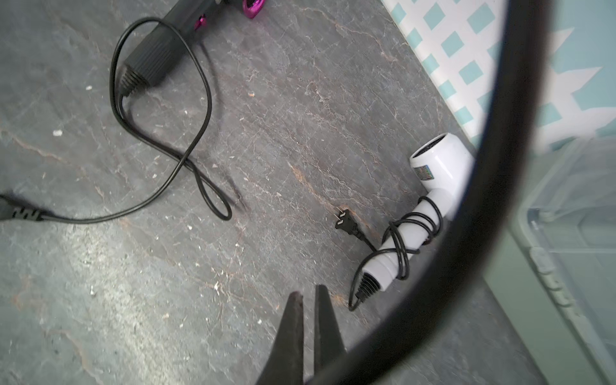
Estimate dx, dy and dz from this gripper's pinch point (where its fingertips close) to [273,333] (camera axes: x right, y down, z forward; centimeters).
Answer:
(-3.6, 11.3, 16.1)

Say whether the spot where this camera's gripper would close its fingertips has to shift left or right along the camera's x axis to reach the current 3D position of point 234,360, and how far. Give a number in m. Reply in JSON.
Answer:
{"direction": "left", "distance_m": 0.078}

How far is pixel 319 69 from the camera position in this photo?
0.35m

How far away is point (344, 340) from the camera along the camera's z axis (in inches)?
10.91

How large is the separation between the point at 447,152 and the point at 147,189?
1.285 ft

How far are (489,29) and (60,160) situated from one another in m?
0.62

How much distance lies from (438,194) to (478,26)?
285 millimetres

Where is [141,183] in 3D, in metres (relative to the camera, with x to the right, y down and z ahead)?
(-0.188, -0.004, 0.251)

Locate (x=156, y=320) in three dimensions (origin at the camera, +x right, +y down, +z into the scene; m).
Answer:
(-0.156, 0.133, 0.228)

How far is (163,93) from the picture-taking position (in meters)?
0.28

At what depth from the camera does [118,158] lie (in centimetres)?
24.9

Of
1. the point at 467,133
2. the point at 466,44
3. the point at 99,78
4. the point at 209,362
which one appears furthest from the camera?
the point at 467,133

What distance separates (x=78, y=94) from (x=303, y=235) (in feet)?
1.02

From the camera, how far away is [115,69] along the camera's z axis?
0.26 meters

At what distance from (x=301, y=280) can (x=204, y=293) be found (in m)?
0.11

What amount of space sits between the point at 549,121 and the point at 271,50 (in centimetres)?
45.8

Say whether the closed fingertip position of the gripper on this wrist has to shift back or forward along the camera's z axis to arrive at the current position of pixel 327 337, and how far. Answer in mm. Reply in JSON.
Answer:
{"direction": "back", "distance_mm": 27}

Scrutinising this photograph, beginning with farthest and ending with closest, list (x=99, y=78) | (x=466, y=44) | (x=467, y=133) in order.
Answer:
1. (x=467, y=133)
2. (x=466, y=44)
3. (x=99, y=78)

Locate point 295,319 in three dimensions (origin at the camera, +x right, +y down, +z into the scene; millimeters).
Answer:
(-3, 44, 76)

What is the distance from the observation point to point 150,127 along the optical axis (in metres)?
0.27

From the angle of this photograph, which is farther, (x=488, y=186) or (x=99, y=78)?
(x=99, y=78)

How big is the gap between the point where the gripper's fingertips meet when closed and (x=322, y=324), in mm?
23

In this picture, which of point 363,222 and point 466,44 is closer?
point 363,222

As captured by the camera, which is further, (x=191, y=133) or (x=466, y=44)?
(x=466, y=44)

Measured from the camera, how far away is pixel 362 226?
31.6 cm

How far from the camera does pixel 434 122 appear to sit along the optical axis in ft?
1.30

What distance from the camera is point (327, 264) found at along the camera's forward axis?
29.1 cm
